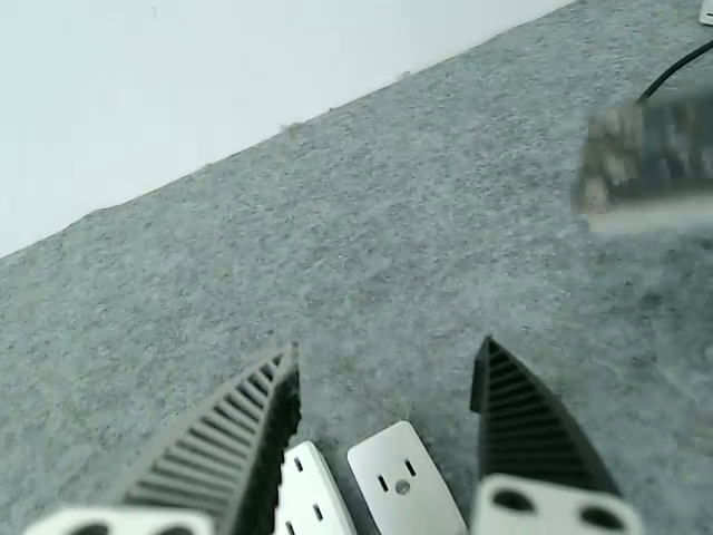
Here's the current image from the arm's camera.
Query: How much depth separates the spot at (435, 478) from the spot at (121, 449)?
Result: Roughly 0.063 meters
Query: Estimate the camera's range to the spot at (309, 317).
Result: Roughly 0.281 meters
Query: Compute the depth of the spot at (285, 252) in camera coordinates.
Result: Roughly 0.323 meters
